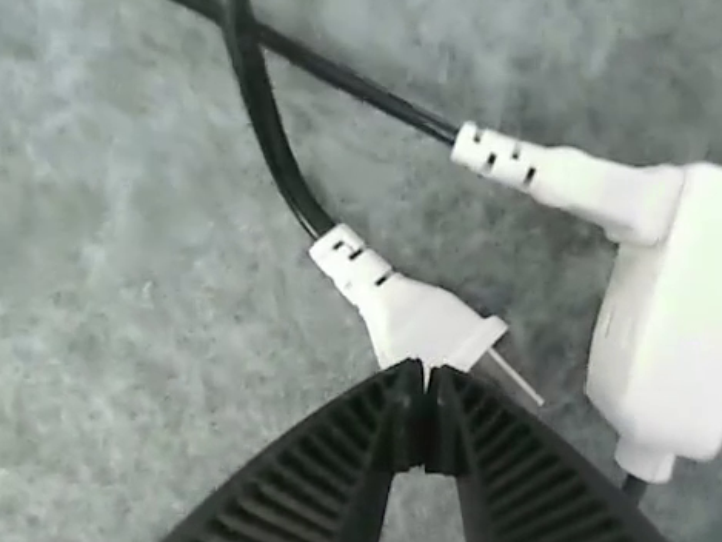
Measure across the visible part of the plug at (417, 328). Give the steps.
Physical span ≈ 5.3 cm
Edge pixels: (323, 272), (542, 404)
Span in the image = sqrt((542 - 323)^2 + (404 - 272)^2) = 256 px
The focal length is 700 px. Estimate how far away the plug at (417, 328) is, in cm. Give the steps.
Distance = focal length * physical span / span in the image = 700 * 5.3 / 256 = 14.5 cm
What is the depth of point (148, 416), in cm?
14.5
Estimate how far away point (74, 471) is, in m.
0.146
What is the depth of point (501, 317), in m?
0.144
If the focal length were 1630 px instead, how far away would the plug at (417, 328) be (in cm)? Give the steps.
Distance = focal length * physical span / span in the image = 1630 * 5.3 / 256 = 33.7 cm
